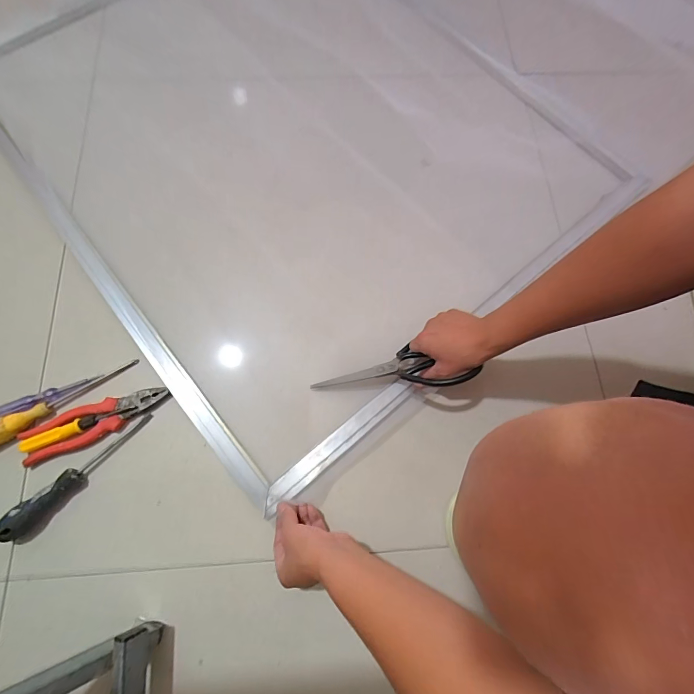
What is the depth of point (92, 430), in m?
0.472
